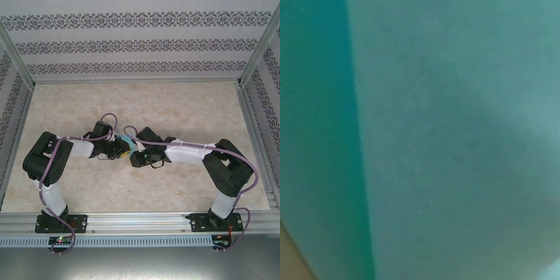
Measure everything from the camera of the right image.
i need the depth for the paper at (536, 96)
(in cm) 8
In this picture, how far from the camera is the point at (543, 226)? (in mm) 92
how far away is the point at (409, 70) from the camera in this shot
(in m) 0.07
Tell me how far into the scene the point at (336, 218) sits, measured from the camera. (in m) 0.06
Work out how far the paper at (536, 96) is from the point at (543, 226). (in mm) 25
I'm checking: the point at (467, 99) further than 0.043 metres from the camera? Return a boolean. True
